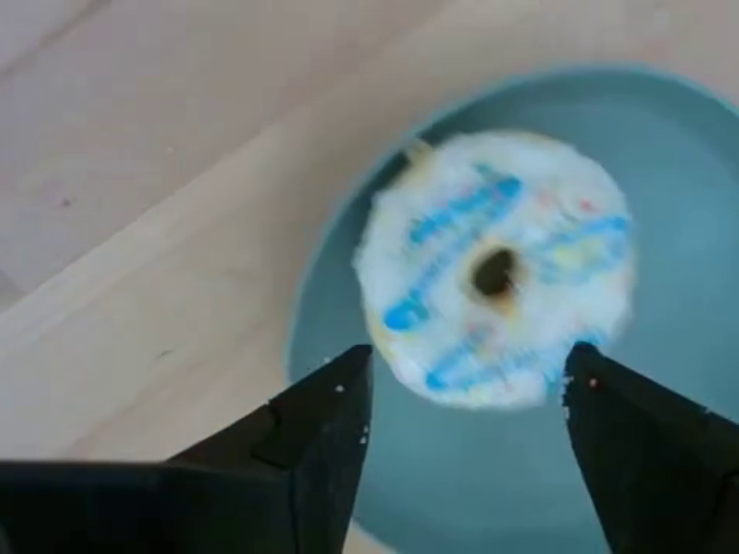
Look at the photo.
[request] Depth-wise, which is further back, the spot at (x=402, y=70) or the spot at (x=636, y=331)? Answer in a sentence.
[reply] Ranking the spot at (x=402, y=70) and the spot at (x=636, y=331) by depth, the farther comes out as the spot at (x=636, y=331).
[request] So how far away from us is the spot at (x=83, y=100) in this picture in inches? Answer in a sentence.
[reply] Judging by eye, the spot at (x=83, y=100) is 5.5 in from the camera.
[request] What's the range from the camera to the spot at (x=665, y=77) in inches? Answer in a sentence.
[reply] From the lens, the spot at (x=665, y=77) is about 5.5 in away.
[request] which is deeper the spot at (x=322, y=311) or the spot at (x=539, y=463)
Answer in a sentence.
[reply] Between the spot at (x=322, y=311) and the spot at (x=539, y=463), the one lying at greater depth is the spot at (x=539, y=463).
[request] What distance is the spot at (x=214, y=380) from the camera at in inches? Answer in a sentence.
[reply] The distance between the camera and the spot at (x=214, y=380) comes out to 6.6 in.
